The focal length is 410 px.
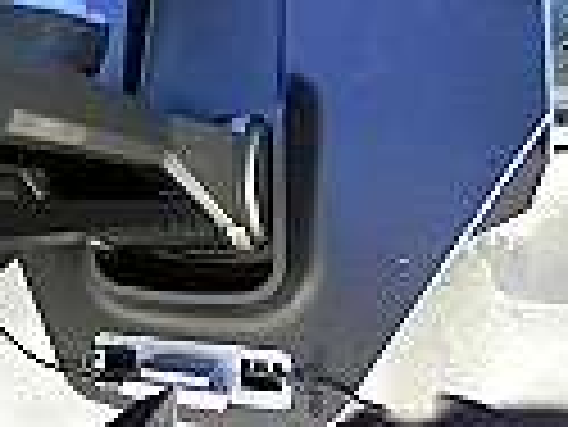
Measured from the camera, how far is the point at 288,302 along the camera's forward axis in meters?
0.37

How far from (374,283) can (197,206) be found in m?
0.18

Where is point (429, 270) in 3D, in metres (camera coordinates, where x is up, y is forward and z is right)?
(-0.048, 0.360, 0.123)

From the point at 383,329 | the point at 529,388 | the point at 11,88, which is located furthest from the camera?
the point at 529,388

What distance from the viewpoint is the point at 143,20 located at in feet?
1.61

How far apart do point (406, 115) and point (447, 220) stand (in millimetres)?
99

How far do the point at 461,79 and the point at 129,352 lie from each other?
1.333 ft

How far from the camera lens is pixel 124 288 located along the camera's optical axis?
0.40m

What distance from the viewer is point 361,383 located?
1.213 feet

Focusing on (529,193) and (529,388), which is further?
(529,388)

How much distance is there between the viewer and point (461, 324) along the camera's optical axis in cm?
65.7

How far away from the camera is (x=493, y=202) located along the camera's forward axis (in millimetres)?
367

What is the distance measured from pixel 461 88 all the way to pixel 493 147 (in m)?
0.06

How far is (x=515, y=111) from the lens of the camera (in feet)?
1.19

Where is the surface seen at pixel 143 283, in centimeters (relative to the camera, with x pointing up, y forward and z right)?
(-7.2, 40.9, -14.5)

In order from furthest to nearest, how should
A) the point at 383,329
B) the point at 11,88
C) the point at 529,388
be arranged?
the point at 529,388 → the point at 383,329 → the point at 11,88

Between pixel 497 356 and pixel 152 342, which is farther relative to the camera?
pixel 497 356

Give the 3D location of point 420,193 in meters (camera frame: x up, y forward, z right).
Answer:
(0.018, 0.367, 0.117)

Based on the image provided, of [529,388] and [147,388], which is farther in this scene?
[529,388]

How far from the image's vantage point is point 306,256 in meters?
0.37

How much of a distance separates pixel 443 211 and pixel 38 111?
31.7cm

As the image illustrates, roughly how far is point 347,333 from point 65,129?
289 mm

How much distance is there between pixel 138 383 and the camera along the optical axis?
1.265ft
